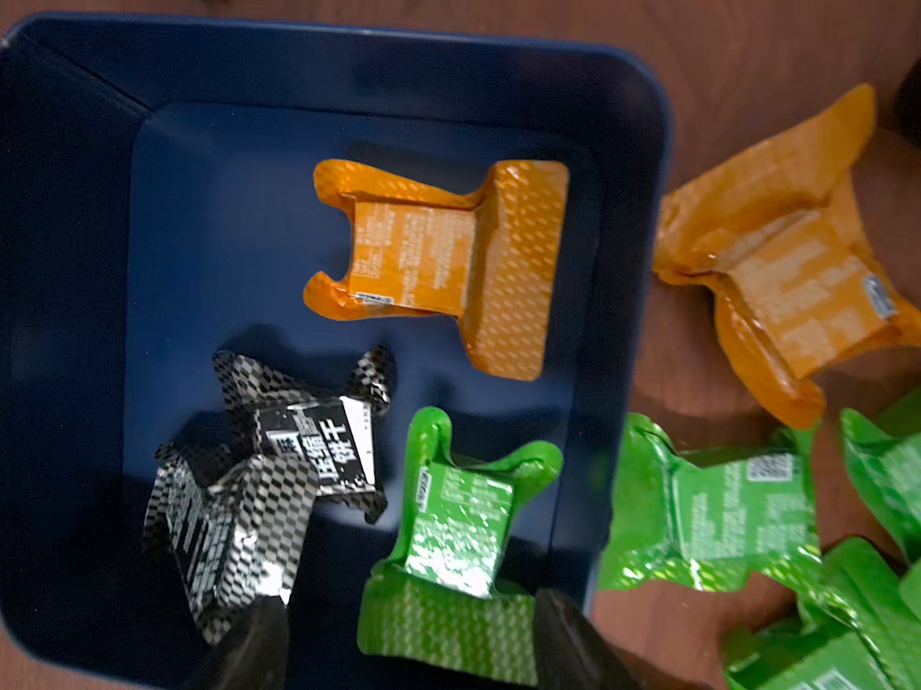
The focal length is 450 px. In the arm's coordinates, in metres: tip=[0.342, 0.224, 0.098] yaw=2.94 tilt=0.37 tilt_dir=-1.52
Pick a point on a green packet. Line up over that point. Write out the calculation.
Green packet: pixel (460, 522)
Spot straight below the gripper: (438, 502)
Error right in the image ≈ 0.008 m
Error up in the image ≈ -0.005 m
Image right, in the arm's axes = (cos(yaw), sin(yaw)) = (cos(2.94), sin(2.94)) = (-0.980, 0.200)
Image up, in the arm's axes = (-sin(yaw), cos(yaw)) = (-0.200, -0.980)
Move = error right * image right + error up * image up = 0.008 * (-0.980, 0.200) + (-0.005) * (-0.200, -0.980) = (-0.007, 0.006) m
New position = tip + move = (0.342, 0.224) + (-0.007, 0.006) = (0.335, 0.230) m
Length of the move = sqrt((-0.007)^2 + 0.006^2) = 0.009 m
Already lined up (within 0.02 m)? 0.009 < 0.02, so yes
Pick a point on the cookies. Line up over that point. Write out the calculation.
Cookies: pixel (437, 254)
Spot straight below the gripper: (438, 502)
Error right in the image ≈ -0.002 m
Error up in the image ≈ 0.082 m
Image right, in the arm's axes = (cos(yaw), sin(yaw)) = (cos(2.94), sin(2.94)) = (-0.980, 0.200)
Image up, in the arm's axes = (-sin(yaw), cos(yaw)) = (-0.200, -0.980)
Move = error right * image right + error up * image up = -0.002 * (-0.980, 0.200) + 0.082 * (-0.200, -0.980) = (-0.014, -0.081) m
New position = tip + move = (0.342, 0.224) + (-0.014, -0.081) = (0.328, 0.143) m
Length of the move = sqrt((-0.014)^2 + (-0.081)^2) = 0.082 m
Already lined up (within 0.02 m)? 0.082 >= 0.02, so no
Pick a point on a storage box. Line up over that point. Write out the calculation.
Storage box: pixel (59, 323)
Spot straight below the gripper: (438, 502)
Error right in the image ≈ -0.135 m
Error up in the image ≈ 0.059 m
Image right, in the arm's axes = (cos(yaw), sin(yaw)) = (cos(2.94), sin(2.94)) = (-0.980, 0.200)
Image up, in the arm's axes = (-sin(yaw), cos(yaw)) = (-0.200, -0.980)
Move = error right * image right + error up * image up = -0.135 * (-0.980, 0.200) + 0.059 * (-0.200, -0.980) = (0.120, -0.085) m
New position = tip + move = (0.342, 0.224) + (0.120, -0.085) = (0.462, 0.139) m
Length of the move = sqrt(0.120^2 + (-0.085)^2) = 0.147 m
Already lined up (within 0.02 m)? 0.147 >= 0.02, so no
